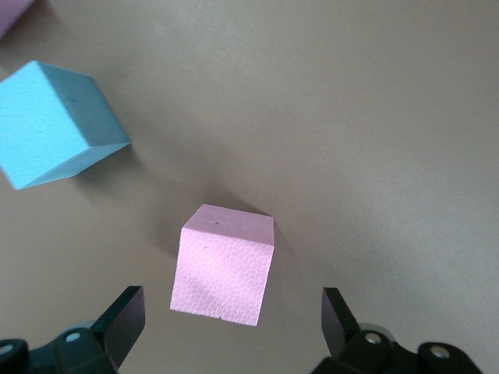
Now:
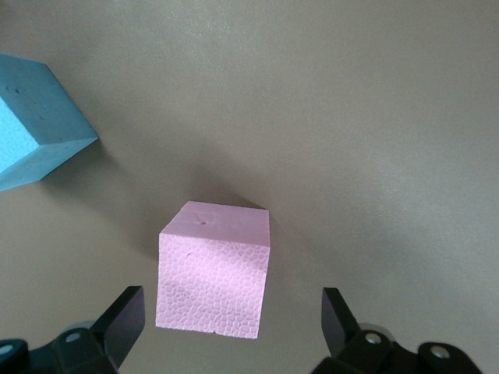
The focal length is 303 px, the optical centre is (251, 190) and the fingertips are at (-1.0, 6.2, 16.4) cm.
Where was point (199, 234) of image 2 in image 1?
[215, 231]
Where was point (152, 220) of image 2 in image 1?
[169, 218]
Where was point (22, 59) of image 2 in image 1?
[76, 74]
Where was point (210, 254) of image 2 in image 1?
[222, 248]
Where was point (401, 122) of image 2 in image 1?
[393, 149]
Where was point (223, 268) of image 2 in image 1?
[233, 261]
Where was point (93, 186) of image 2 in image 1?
[120, 185]
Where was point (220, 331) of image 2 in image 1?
[225, 317]
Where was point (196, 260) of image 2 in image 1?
[210, 253]
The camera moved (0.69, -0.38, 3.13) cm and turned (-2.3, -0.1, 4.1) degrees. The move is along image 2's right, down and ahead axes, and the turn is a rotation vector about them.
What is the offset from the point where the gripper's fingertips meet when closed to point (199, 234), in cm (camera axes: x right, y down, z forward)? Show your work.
In image 1: (215, 231)
Lens distortion: small
Corrected for the turn = (215, 231) rotated by (2.3, 0.1, -4.1) degrees = (218, 221)
Shift in x = 218 - 199 = 19 px
Pixels from centre = 218 - 251 = -33 px
Depth = (focal length * move right - pixels from centre * move ahead) / shift = (303 * 0.69 - (-33) * 3.13) / 19 = (209.07 - (-103.29)) / 19 = 312.36 / 19 = 16.4 cm
Right of the camera = (x - centre x) * depth / focal length = (199 - 251) * 16.4 / 303 = -2.8 cm
Down from the camera = (y - centre y) * depth / focal length = (234 - 190) * 16.4 / 303 = 2.4 cm
Offset = (right, down, depth) - fingertips = (-2.8, 2.4, 16.4) - (-1.0, 6.2, 16.4) = (-1.8, -3.8, 0.0) cm
Between the fingers? no
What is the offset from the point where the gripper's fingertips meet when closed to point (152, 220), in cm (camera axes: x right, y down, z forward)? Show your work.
In image 1: (169, 218)
Lens distortion: small
Corrected for the turn = (169, 218) rotated by (2.3, 0.1, -4.1) degrees = (172, 212)
Shift in x = 172 - 152 = 20 px
Pixels from centre = 172 - 251 = -79 px
Depth = (focal length * move right - pixels from centre * move ahead) / shift = (303 * 0.69 - (-79) * 3.13) / 20 = (209.07 - (-247.27)) / 20 = 456.34 / 20 = 22.8 cm
Right of the camera = (x - centre x) * depth / focal length = (152 - 251) * 22.8 / 303 = -7.4 cm
Down from the camera = (y - centre y) * depth / focal length = (220 - 190) * 22.8 / 303 = 2.3 cm
Offset = (right, down, depth) - fingertips = (-7.4, 2.3, 22.8) - (-1.0, 6.2, 16.4) = (-6.4, -3.9, 6.4) cm
Between the fingers? no
